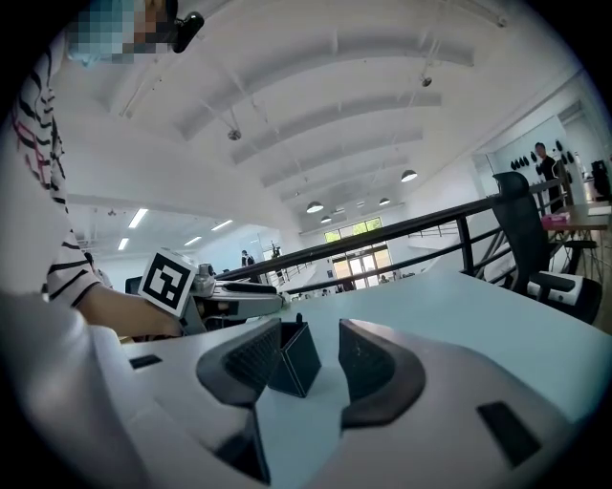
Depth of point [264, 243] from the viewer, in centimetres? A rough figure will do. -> Somewhere near 592 centimetres.
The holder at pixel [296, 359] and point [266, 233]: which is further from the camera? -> It would be point [266, 233].
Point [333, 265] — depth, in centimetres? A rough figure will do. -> I'd estimate 822 centimetres.
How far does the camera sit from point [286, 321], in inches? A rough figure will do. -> Depth: 23 inches.
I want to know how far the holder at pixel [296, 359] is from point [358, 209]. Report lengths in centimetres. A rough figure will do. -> I get 722 centimetres.
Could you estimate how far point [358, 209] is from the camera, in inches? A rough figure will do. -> Somewhere near 264 inches.
